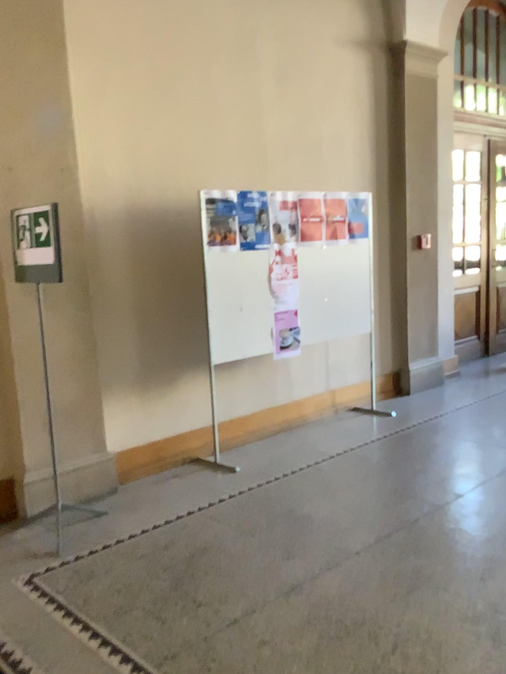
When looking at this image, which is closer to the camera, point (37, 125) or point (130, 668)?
point (130, 668)

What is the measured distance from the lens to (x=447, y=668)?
234 centimetres

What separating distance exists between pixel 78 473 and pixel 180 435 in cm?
88

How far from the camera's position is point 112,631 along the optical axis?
267 centimetres

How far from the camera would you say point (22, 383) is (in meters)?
3.85

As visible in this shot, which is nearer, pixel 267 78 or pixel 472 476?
pixel 472 476

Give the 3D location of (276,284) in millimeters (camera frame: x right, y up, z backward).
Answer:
(178, 398, -4919)

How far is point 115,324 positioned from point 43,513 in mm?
1273

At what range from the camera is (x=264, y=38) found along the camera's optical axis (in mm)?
4971

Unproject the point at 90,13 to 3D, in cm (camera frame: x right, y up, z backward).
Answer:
(-100, 199, -408)

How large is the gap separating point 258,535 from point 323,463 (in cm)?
114

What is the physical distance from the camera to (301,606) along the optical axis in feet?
9.15

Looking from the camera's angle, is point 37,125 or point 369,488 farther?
point 369,488

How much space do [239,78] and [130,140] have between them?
1081 mm

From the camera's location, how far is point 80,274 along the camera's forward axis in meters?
4.06

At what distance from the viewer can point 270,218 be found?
4.87 m

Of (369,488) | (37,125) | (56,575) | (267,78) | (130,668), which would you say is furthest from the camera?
(267,78)

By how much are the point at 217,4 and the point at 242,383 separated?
8.98 feet

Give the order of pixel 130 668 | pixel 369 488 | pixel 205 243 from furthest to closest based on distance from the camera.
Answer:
1. pixel 205 243
2. pixel 369 488
3. pixel 130 668

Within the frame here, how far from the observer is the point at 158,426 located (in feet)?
15.3

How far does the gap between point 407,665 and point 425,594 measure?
508 millimetres

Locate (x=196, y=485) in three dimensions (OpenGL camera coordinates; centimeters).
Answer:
(-37, -97, -426)

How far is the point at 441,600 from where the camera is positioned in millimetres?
2778
